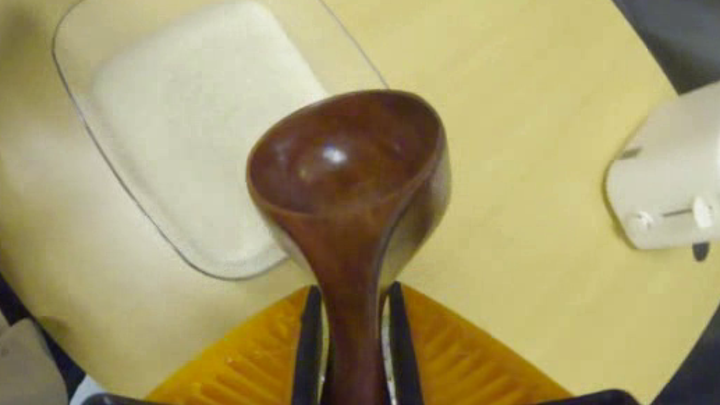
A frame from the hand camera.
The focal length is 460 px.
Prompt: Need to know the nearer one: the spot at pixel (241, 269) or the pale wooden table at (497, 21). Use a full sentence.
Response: The nearer to the camera, of the spot at pixel (241, 269) and the pale wooden table at (497, 21), is the spot at pixel (241, 269).

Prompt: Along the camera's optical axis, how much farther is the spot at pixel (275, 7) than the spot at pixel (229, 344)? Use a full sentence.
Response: The depth offset of the spot at pixel (275, 7) relative to the spot at pixel (229, 344) is 23 centimetres.

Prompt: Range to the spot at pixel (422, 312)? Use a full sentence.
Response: Seen from the camera, the spot at pixel (422, 312) lies at a depth of 13 centimetres.

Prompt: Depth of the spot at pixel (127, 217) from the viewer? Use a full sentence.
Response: The distance from the camera to the spot at pixel (127, 217) is 30 centimetres.

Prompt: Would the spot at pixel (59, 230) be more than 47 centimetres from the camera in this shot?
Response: no

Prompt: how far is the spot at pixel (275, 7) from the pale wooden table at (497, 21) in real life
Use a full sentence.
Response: The straight-line distance between the pale wooden table at (497, 21) and the spot at pixel (275, 7) is 24 centimetres.

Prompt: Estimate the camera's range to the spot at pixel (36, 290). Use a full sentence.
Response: As far as I can tell, the spot at pixel (36, 290) is 28 centimetres from the camera.

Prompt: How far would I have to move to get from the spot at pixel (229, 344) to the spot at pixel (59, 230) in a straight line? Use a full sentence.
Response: Between the spot at pixel (229, 344) and the spot at pixel (59, 230), the distance is 26 centimetres.

